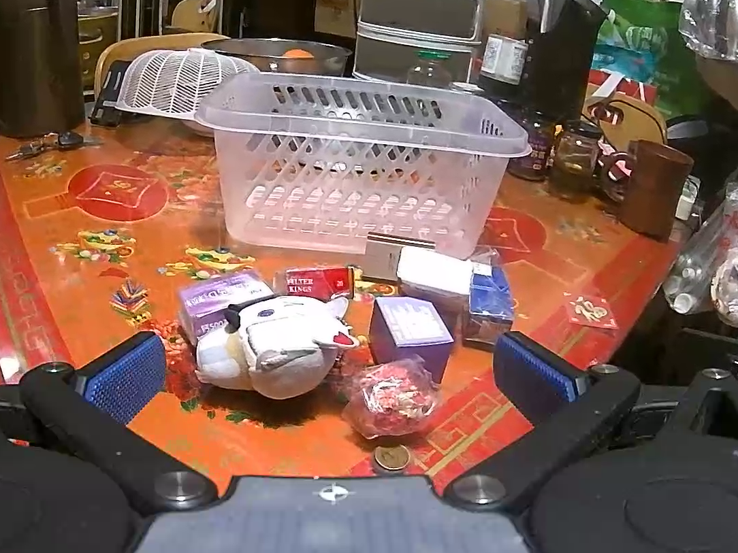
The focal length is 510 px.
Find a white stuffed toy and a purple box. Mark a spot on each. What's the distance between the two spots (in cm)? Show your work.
White stuffed toy: at (285, 344), depth: about 25.8 cm
Purple box: at (201, 301), depth: about 31.9 cm
Gap across the image: about 6.1 cm
Depth gap = 31.9 - 25.8 = 6.1 cm
Distance = sqrt(gap across the image^2 + depth gap^2) = sqrt(6.1^2 + 6.1^2) = 8.6 cm
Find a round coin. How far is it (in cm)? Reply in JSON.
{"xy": [395, 458], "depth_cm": 25.5}
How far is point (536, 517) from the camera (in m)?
0.05
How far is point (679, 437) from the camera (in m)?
0.06
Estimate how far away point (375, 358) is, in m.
0.33
